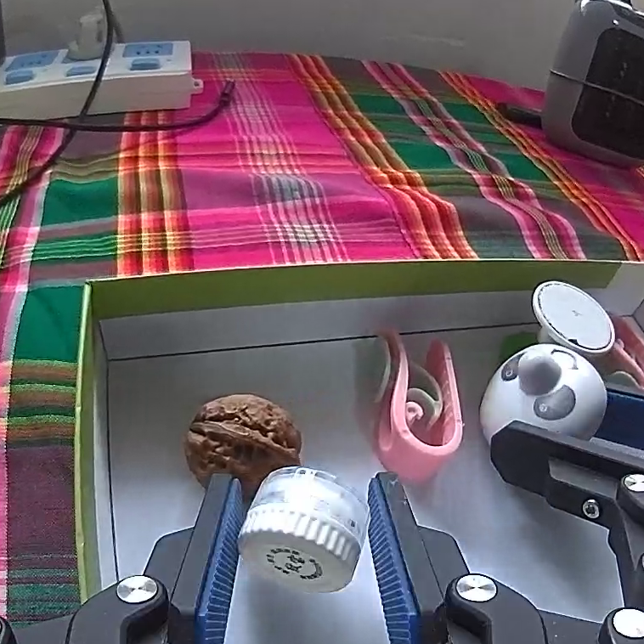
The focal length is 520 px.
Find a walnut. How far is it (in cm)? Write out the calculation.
Location: (242, 439)
Opposite edges: (194, 474), (286, 410)
Span in pixels = √((286 − 194)² + (474 − 410)²) = 112 px
Actual span ≈ 2.9 cm
Depth = focal length × actual span / span in pixels = 520 × 2.9 / 112 = 13.5 cm
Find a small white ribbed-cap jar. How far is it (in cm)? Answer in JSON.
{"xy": [302, 531], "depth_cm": 10.1}
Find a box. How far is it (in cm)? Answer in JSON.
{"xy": [87, 391], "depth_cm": 12.4}
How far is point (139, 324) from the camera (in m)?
0.15
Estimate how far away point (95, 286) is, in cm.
13.8
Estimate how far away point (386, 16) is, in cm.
44.8
